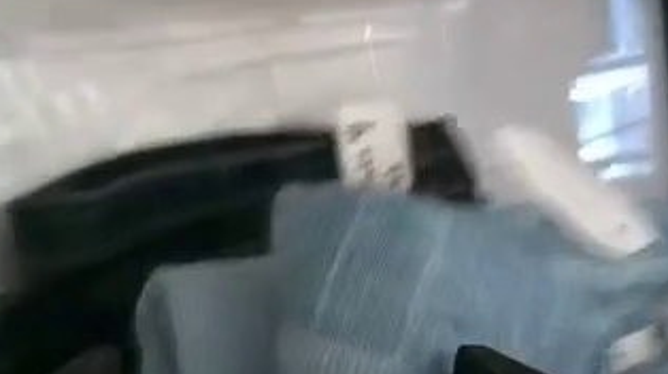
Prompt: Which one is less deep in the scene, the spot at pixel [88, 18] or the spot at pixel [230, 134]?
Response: The spot at pixel [88, 18]

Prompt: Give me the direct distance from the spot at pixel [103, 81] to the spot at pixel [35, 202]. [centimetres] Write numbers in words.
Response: Five centimetres

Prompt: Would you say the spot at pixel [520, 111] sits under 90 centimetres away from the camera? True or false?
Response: True

